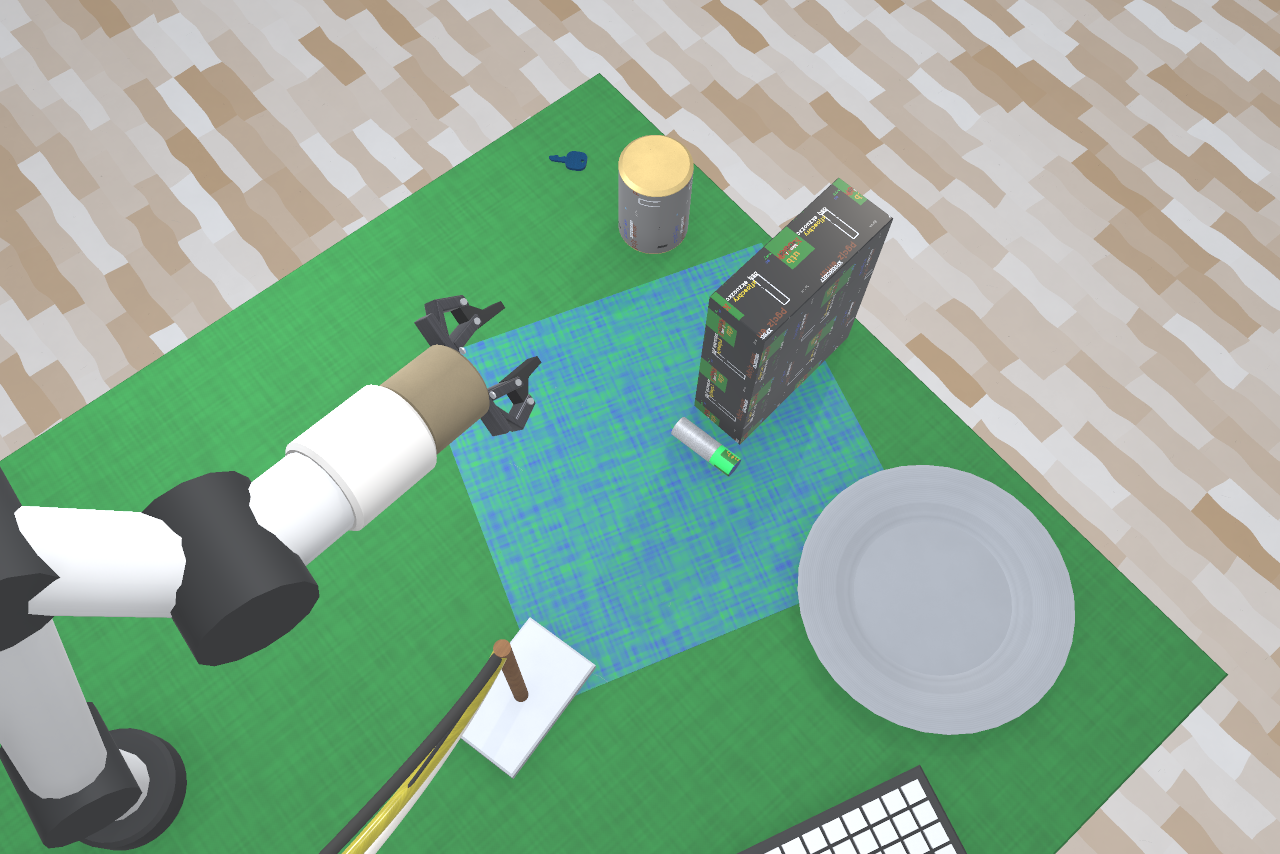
What distance separates the spot at pixel column 997, row 660 from the camera, in centimeters? Digits only. -> 102.6
What distance separates the box at column 788, row 309 from the camera, in centimeters? Digits only. -> 93.2
What distance separates the key at column 572, row 160 from the camera, in centimeters? Digits only. -> 124.5
What distance separates the plate at column 936, row 599 from the camera, in centimeters? Digits only. -> 105.0
